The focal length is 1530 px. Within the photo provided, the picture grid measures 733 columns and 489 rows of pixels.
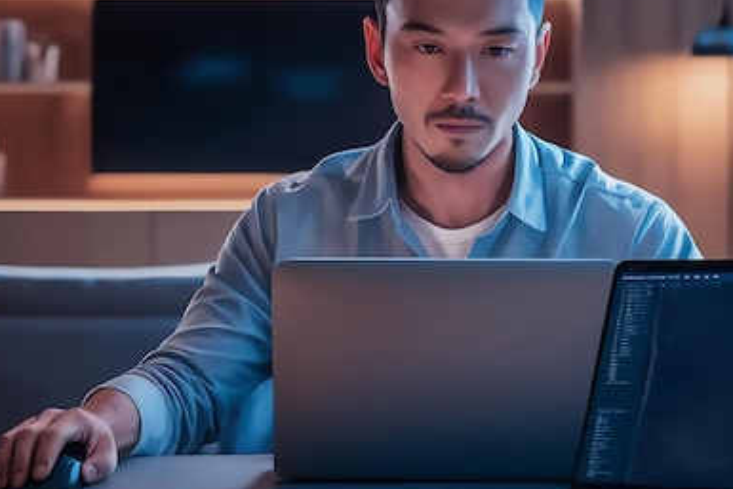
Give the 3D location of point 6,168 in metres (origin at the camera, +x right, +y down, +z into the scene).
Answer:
(-1.44, -0.31, 6.22)

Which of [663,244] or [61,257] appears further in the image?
[61,257]

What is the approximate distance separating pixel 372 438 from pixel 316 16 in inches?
182

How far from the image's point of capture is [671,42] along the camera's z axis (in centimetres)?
583

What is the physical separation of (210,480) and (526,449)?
32cm

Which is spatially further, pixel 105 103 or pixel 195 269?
pixel 105 103

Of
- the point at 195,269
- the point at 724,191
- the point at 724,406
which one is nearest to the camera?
the point at 724,406

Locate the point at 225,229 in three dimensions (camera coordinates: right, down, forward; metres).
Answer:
(-0.54, -0.06, 5.86)

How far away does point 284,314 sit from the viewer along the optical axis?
148 cm

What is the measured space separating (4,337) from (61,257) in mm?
3273

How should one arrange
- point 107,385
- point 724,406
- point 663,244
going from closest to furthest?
point 724,406 → point 107,385 → point 663,244

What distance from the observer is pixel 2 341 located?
2.66 m

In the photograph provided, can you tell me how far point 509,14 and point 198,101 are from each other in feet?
14.0

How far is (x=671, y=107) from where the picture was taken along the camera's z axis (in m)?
5.85

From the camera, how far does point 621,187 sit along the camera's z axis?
6.89 feet

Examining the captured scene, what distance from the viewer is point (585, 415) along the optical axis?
4.62ft

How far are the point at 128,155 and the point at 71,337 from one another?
3.48 m

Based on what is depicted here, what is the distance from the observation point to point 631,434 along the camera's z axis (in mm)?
1390

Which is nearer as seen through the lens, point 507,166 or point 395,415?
point 395,415

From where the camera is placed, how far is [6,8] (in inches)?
241

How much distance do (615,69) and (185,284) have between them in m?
3.46

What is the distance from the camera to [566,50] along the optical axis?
20.0 feet

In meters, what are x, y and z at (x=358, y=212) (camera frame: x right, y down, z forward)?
(-0.01, -0.04, 2.07)
